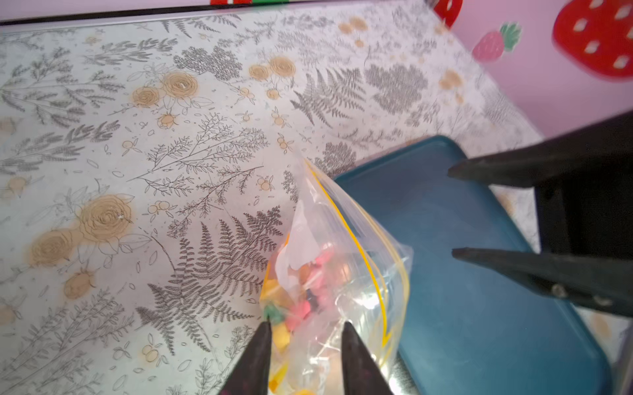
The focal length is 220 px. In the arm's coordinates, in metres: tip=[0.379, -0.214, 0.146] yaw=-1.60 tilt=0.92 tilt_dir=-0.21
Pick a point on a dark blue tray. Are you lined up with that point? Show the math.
Dark blue tray: at (491, 339)
Spot straight below the gripper: (276, 320)
Offset right in the image ≈ 0.248 m
Offset up in the image ≈ -0.021 m
Image right, in the arm's axes = (cos(yaw), sin(yaw)) = (cos(-1.60), sin(-1.60)) = (-0.029, -1.000)
Image up, in the arm's axes = (-sin(yaw), cos(yaw)) = (1.000, -0.029)
Move = offset right × image right + offset up × image up = 0.248 × (-0.029, -1.000) + (-0.021) × (1.000, -0.029) = (-0.028, -0.247) m
New position = tip + move = (0.379, -0.214) + (-0.028, -0.247) = (0.351, -0.461) m
Length of the move = √((-0.028)² + (-0.247)²) = 0.249 m
Lined up (within 0.02 m)? 0.249 ≥ 0.02, so no
